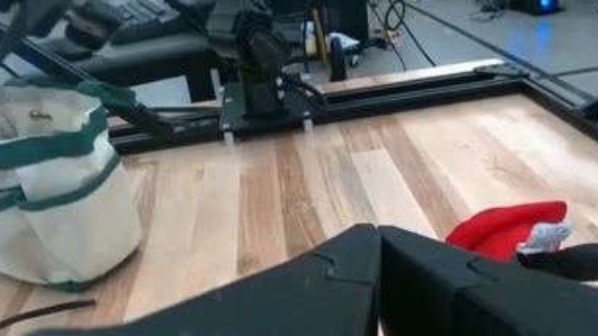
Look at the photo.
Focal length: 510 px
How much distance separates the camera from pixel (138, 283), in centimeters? ~43.8 cm
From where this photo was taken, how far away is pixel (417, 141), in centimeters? ~61.3 cm
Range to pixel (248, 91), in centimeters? ~69.3 cm
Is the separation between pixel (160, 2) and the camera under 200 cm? Yes
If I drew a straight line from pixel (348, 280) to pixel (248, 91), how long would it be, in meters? ~0.645 m
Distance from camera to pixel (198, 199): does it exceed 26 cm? Yes
